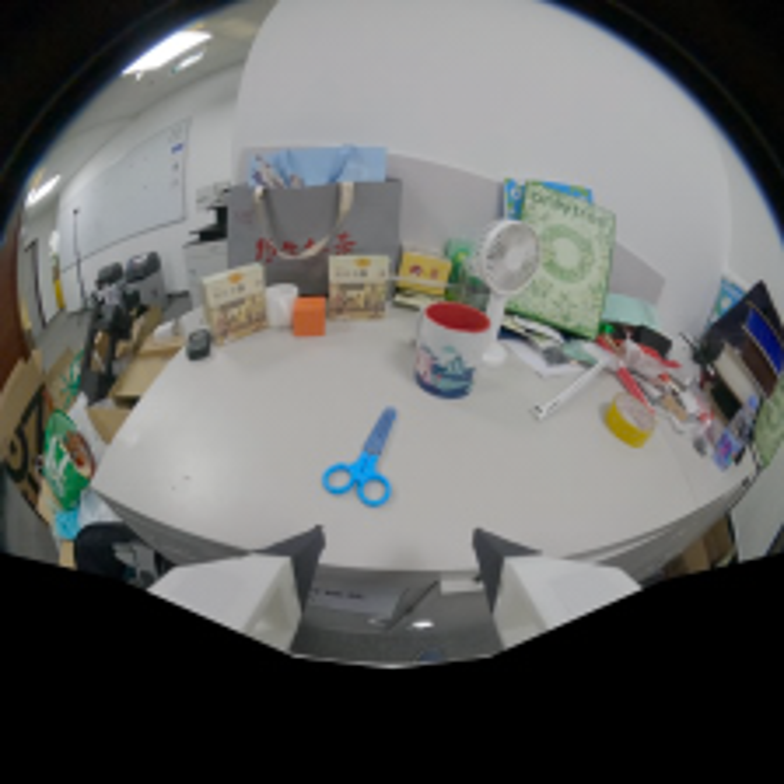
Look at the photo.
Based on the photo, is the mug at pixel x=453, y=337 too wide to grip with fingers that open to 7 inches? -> no
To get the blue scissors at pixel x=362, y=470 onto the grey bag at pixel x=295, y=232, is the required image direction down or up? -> up
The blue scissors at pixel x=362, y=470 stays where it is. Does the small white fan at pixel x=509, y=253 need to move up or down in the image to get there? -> down
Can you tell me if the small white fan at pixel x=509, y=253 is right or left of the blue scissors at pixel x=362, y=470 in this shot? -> right
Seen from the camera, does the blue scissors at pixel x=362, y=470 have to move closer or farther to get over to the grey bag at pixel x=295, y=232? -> farther
